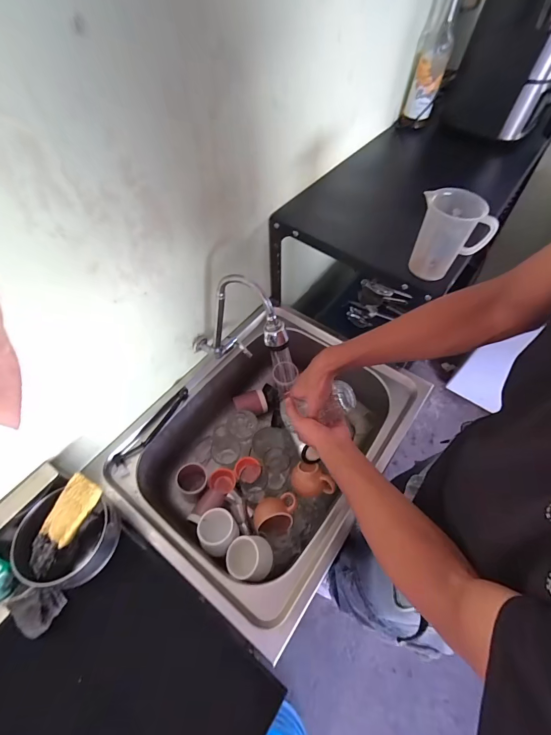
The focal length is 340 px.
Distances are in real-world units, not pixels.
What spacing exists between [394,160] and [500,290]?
762 mm

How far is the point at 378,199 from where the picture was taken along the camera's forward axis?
3.134ft

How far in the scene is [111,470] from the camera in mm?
673

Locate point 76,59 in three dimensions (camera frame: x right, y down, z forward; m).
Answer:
(-0.197, -0.305, 0.333)

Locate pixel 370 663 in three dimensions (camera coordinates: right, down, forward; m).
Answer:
(0.314, 0.975, 1.109)

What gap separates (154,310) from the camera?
609mm

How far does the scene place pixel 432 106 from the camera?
96.8cm

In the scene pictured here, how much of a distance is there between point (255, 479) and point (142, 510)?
269 mm

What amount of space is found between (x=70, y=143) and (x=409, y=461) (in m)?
1.547

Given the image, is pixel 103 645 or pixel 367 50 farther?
pixel 367 50

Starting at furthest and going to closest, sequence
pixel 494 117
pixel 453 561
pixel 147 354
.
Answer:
pixel 494 117
pixel 147 354
pixel 453 561

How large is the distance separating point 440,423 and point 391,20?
1423mm

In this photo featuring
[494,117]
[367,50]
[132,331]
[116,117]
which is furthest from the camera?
[494,117]

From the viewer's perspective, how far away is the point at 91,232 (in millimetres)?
439

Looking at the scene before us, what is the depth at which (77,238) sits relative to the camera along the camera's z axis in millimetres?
427

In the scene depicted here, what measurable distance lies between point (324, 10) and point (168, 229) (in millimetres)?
544

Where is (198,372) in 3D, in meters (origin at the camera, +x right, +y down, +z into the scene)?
(-0.182, 0.012, 0.792)

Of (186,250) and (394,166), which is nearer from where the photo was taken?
(186,250)

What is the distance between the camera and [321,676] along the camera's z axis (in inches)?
42.29

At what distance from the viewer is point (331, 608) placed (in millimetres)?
1194

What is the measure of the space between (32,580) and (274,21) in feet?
3.366

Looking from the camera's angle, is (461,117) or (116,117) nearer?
(116,117)

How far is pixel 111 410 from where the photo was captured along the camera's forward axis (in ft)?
2.185
